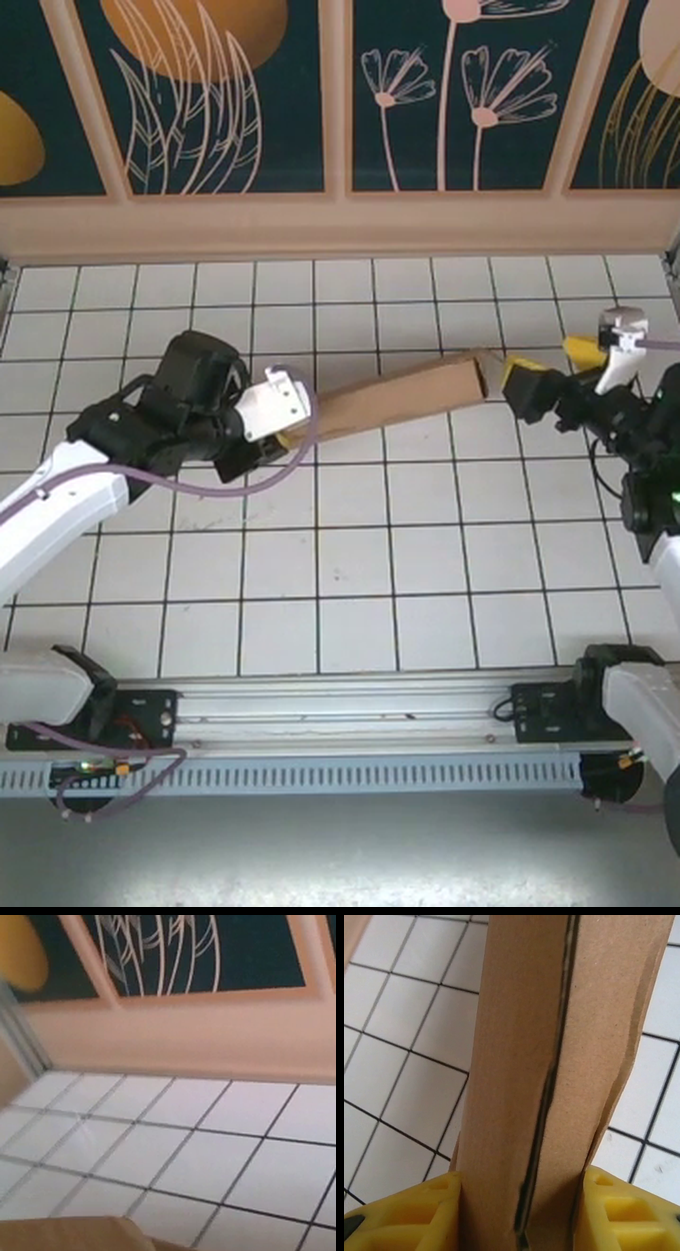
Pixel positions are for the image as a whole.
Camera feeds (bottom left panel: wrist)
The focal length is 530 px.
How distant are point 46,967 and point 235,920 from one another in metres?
0.37

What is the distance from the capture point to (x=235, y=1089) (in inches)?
26.87

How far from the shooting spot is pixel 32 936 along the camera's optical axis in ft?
2.71

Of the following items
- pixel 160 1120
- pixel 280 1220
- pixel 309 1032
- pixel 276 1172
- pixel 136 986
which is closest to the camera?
pixel 280 1220

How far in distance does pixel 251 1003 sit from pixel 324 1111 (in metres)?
0.17

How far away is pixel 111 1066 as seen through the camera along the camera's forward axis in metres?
0.89

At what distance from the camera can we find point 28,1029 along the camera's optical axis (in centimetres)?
98.7

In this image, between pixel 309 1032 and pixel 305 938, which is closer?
pixel 305 938

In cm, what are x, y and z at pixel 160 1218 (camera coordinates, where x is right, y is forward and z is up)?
(-0.7, 54.1, -13.9)

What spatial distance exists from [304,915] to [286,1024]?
5.65 inches

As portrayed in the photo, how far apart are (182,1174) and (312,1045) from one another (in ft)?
0.73

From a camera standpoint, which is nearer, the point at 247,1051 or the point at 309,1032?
the point at 309,1032

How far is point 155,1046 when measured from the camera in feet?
2.67

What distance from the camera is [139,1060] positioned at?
0.85 meters

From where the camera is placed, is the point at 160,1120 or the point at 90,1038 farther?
the point at 90,1038

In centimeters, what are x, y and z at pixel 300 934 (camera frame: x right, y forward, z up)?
(14.2, 55.5, 15.9)

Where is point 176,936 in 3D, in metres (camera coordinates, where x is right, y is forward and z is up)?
(0.012, 0.660, 0.180)

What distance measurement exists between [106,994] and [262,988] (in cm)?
27.2

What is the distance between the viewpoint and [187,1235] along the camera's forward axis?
0.51m

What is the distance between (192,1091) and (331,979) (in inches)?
9.74

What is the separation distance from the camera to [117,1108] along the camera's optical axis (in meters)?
0.76

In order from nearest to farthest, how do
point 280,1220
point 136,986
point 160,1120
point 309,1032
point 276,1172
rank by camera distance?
1. point 280,1220
2. point 276,1172
3. point 309,1032
4. point 160,1120
5. point 136,986

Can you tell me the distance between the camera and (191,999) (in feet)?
2.33
